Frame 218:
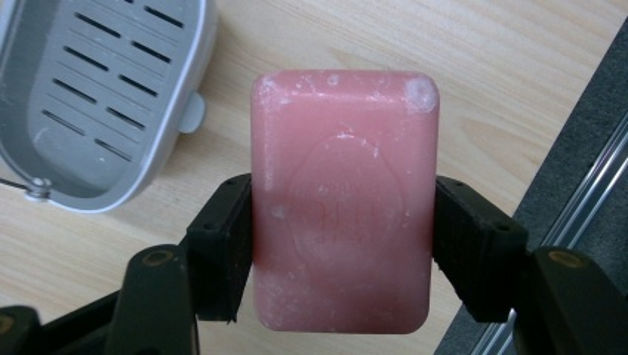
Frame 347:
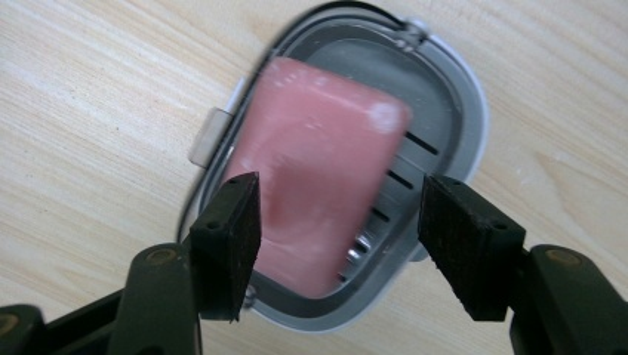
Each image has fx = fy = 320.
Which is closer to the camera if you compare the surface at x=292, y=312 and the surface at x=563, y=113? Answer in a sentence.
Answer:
That would be the surface at x=292, y=312.
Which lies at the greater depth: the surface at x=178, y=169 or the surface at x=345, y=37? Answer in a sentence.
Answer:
That would be the surface at x=178, y=169.
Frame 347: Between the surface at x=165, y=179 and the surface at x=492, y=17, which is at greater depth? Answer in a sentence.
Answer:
The surface at x=165, y=179 is more distant.
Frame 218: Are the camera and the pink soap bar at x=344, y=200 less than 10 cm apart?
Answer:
yes
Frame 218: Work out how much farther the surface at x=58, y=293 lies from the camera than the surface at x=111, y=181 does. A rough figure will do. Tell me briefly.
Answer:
Approximately 4 cm.
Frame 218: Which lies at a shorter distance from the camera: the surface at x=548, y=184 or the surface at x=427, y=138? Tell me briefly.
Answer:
The surface at x=427, y=138, I think.
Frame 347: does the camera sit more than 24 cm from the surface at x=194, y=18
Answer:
no
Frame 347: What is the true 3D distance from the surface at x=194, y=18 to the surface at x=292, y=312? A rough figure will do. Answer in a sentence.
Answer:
It comes to 14 cm.
